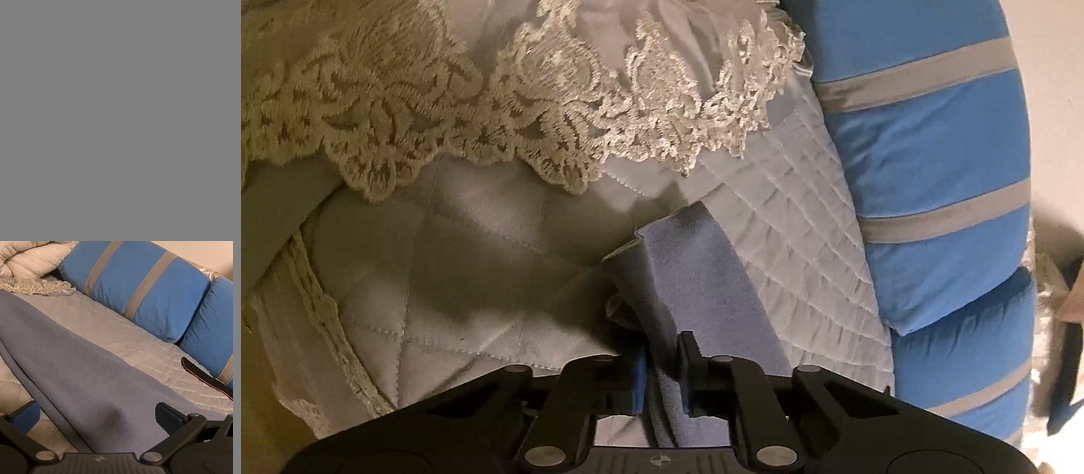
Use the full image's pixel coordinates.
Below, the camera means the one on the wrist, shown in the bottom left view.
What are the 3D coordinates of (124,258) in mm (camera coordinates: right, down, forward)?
(38, -380, 630)

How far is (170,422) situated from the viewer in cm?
10.9

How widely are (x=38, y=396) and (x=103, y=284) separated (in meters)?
0.577

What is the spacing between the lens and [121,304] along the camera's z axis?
651 mm

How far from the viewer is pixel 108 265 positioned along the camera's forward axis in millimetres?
645

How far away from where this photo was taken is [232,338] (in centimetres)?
49.2

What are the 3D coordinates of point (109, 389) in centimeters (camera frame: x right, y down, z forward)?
(-0.7, 3.6, 20.8)

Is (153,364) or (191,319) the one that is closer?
(153,364)

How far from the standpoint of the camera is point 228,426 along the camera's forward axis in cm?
7.1

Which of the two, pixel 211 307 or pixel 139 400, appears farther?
pixel 211 307

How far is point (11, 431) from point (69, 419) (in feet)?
0.363

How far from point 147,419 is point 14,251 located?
686mm

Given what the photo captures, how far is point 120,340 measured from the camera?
456 mm

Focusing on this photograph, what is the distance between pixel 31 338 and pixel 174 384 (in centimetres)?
29.8

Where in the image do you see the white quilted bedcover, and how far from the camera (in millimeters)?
(149,360), 412 millimeters

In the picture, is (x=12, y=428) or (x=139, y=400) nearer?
(x=12, y=428)

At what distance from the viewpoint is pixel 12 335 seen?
245mm

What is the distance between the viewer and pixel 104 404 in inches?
7.37
